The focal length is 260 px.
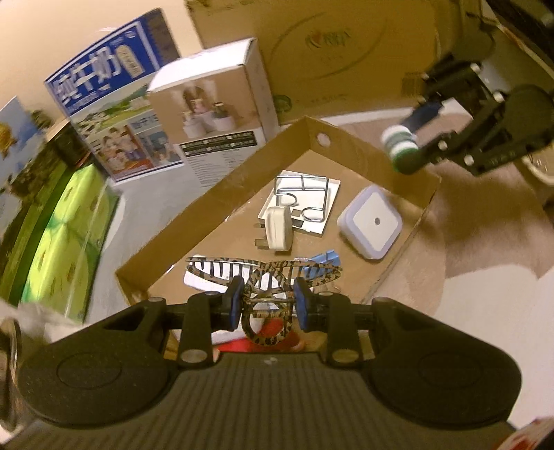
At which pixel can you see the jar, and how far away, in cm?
(400, 144), 18.8 cm

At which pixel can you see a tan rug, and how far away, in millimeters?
[485,242], 242 millimeters

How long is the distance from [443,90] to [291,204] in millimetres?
225

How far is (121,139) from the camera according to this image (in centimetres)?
39.3

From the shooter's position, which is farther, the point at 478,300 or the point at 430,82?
the point at 478,300

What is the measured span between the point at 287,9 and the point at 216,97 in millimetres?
185

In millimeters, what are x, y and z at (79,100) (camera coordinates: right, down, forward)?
(-323, -201, 312)

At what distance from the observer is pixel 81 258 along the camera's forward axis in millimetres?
316

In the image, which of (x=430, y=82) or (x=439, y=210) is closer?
(x=430, y=82)

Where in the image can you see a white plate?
[305, 201]

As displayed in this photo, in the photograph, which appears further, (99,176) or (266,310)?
(99,176)

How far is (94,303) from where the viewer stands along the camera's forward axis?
31.1 centimetres

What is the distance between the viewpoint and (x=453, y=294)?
0.730 ft

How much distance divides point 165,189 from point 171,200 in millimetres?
35

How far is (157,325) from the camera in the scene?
78 millimetres

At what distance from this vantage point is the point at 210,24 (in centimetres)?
29.6

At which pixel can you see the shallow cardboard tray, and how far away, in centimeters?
[222,194], 31.7 centimeters

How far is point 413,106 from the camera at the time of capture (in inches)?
16.35

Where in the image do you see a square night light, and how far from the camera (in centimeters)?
(371, 222), 25.0 centimeters

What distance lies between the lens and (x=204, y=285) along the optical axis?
27.0cm

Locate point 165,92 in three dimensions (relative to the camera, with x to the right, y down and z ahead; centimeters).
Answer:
(-12.5, -15.1, 26.3)

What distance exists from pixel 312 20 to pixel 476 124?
0.295 m
